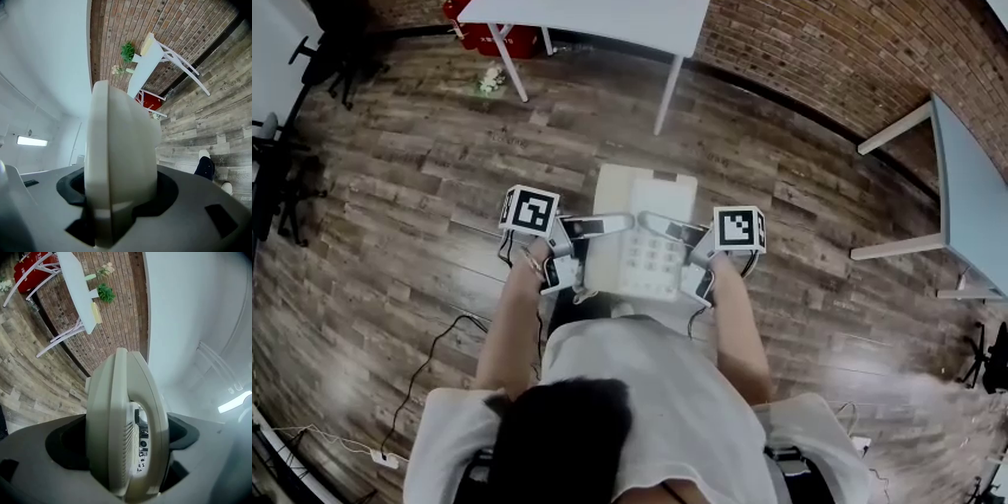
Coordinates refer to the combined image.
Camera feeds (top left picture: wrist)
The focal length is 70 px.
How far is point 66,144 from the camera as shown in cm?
259.3

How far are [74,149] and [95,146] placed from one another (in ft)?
11.770

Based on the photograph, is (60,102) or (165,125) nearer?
(165,125)

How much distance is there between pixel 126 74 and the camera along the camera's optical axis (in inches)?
42.20

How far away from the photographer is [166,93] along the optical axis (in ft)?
4.205

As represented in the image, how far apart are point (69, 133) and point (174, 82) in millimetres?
3886

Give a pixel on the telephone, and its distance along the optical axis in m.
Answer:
[119,167], 0.055 m

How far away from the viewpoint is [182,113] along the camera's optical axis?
36.35 inches

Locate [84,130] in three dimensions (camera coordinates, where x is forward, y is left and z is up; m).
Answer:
(3.008, 1.852, -0.192)

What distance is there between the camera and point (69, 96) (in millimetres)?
1589

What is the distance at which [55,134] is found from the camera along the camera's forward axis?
247.6 centimetres

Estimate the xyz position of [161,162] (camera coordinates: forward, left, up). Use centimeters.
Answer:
(108.7, -57.4, -58.4)

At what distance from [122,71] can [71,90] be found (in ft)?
4.246

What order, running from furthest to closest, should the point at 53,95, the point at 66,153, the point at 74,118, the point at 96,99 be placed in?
the point at 74,118 > the point at 66,153 > the point at 53,95 > the point at 96,99

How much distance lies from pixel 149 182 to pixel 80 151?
11.575 ft

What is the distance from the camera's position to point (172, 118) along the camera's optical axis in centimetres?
110.0

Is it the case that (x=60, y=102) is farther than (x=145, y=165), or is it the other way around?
(x=60, y=102)

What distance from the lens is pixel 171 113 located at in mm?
1126
